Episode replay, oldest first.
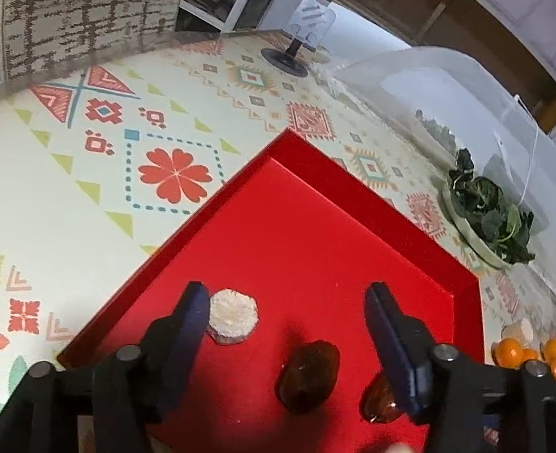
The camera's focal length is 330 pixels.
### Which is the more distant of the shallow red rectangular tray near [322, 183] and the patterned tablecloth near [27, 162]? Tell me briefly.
Probably the shallow red rectangular tray.

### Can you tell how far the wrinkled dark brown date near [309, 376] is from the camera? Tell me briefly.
It's roughly 5.7 inches from the lens.

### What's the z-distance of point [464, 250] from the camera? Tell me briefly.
14.6 inches.

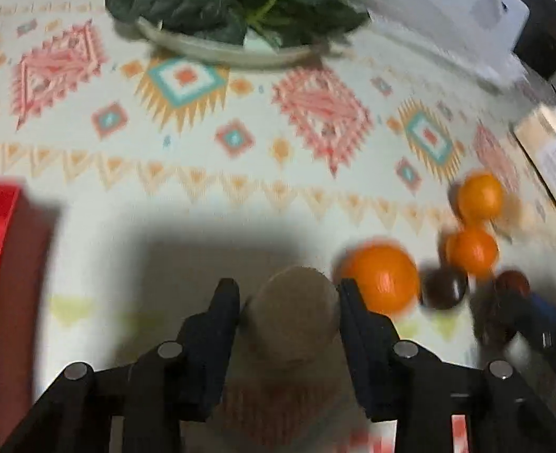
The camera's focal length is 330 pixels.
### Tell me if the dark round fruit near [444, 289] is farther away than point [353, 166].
nope

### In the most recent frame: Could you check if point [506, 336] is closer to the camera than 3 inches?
nope

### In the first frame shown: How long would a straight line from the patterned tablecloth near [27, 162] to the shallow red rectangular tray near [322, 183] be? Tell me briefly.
I get 9.1 inches.

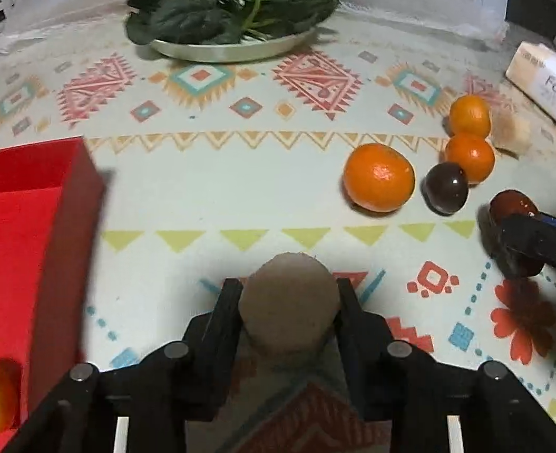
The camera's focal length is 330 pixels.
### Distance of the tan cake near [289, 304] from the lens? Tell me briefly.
4.1 inches from the camera.

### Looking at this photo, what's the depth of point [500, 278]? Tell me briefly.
The camera is 5.8 inches from point [500, 278].

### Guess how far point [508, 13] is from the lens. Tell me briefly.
Depth: 35.7 inches.

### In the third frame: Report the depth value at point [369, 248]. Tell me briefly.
Maybe 6.0 inches.

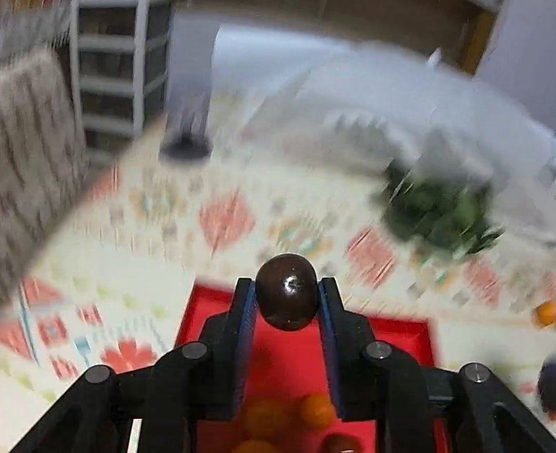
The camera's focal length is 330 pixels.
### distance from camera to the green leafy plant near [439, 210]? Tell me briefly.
The depth is 15.5 inches.

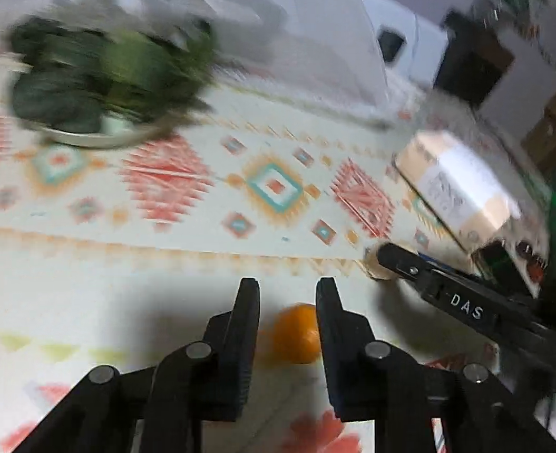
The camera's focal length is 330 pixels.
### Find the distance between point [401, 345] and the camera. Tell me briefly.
It's 8.7 inches away.

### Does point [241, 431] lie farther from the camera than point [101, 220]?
nope

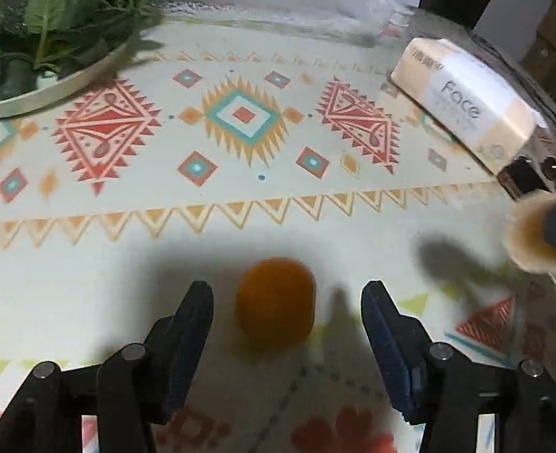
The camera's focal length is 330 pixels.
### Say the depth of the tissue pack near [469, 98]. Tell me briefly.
I'd estimate 8.8 inches.

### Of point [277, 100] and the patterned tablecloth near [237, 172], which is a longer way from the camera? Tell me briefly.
Point [277, 100], I'd say.

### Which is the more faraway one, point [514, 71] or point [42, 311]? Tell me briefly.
Point [514, 71] lies farther out.

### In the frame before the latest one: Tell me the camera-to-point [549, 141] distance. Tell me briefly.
It's roughly 71.5 inches from the lens.

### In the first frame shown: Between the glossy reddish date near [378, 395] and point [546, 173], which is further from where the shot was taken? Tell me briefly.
It's point [546, 173].

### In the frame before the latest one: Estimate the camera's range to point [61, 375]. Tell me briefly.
Roughly 5.2 inches.

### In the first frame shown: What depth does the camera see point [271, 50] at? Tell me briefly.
18.4 inches, roughly.

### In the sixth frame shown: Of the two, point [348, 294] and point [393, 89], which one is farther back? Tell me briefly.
Point [393, 89], by depth.

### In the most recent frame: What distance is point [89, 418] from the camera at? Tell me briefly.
About 3.8 inches from the camera.

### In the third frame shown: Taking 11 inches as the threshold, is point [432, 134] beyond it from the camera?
nope

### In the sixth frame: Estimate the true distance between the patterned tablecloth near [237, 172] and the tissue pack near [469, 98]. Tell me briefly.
roughly 8.0 inches

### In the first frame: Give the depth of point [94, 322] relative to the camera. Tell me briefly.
About 4.2 inches.

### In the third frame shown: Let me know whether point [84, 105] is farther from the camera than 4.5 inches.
yep

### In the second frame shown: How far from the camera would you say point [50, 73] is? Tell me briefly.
Roughly 5.9 inches from the viewpoint.

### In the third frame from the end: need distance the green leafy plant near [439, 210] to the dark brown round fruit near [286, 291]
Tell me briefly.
Approximately 14.0 inches.

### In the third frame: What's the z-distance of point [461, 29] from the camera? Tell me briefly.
About 11.9 inches from the camera.

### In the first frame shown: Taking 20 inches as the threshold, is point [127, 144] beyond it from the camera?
nope

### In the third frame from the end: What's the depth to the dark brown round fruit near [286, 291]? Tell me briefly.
4.3 inches from the camera.

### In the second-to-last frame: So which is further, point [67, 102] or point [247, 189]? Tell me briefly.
Point [247, 189].

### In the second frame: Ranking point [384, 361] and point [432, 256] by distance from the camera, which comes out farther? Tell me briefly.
Point [432, 256] is the farther one.

